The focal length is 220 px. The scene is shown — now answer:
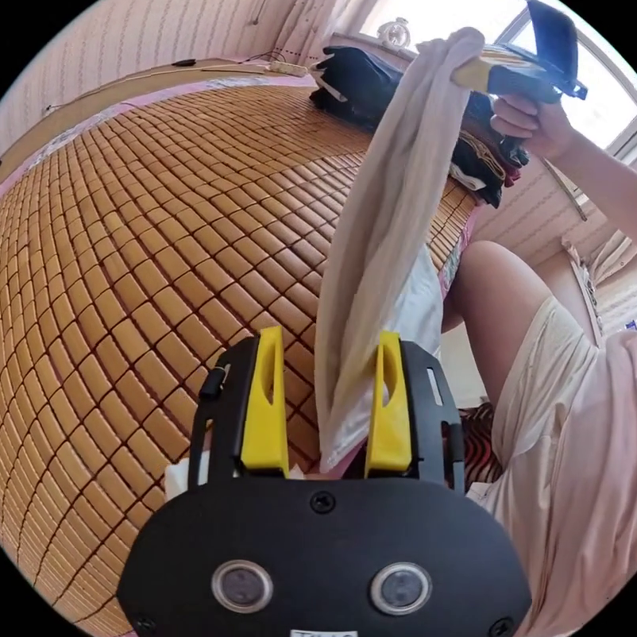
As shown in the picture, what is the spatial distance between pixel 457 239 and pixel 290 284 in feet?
1.293

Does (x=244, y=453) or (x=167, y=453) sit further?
(x=167, y=453)

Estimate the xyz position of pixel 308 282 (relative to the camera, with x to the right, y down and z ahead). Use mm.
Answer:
(-11, -38, 237)

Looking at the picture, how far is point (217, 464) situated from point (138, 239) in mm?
263

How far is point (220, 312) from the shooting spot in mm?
197

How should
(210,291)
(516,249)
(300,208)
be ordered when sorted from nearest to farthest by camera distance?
1. (210,291)
2. (300,208)
3. (516,249)

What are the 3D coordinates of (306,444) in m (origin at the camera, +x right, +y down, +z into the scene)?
(-0.011, 0.106, 0.171)

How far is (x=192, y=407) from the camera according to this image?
0.517 feet

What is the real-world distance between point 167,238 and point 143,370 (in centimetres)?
14.5

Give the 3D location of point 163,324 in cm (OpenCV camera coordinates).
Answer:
(-14.0, 0.4, 17.6)

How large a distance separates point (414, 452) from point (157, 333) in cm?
20.9

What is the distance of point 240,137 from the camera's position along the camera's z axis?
0.340 metres

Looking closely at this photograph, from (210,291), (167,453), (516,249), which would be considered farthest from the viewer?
(516,249)

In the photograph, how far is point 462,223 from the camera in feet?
1.475

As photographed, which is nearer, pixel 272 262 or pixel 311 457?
pixel 311 457

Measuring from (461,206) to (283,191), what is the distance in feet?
1.652

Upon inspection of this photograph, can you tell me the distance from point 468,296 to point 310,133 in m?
0.505

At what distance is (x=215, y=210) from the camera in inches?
9.67

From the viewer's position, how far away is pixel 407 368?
88mm

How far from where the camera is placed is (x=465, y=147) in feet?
1.511

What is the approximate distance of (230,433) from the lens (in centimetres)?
6.6

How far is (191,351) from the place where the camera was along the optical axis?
0.577ft

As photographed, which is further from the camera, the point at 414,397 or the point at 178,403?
the point at 178,403
